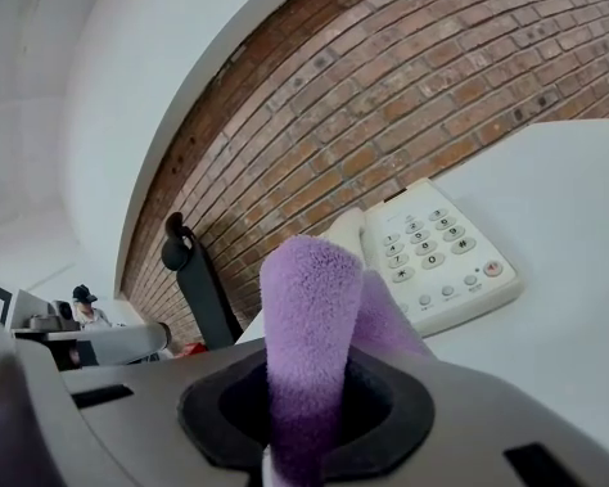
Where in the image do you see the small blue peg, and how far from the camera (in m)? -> No small blue peg in view, so I can't say.
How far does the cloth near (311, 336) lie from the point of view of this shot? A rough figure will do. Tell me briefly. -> The estimated depth of the cloth near (311, 336) from the camera is 0.06 metres.
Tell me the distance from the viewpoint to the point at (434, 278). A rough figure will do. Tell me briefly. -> The camera sees the point at (434, 278) at a depth of 0.13 metres.
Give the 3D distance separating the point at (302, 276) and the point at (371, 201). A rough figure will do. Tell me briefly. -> Between the point at (302, 276) and the point at (371, 201), the distance is 0.53 metres.
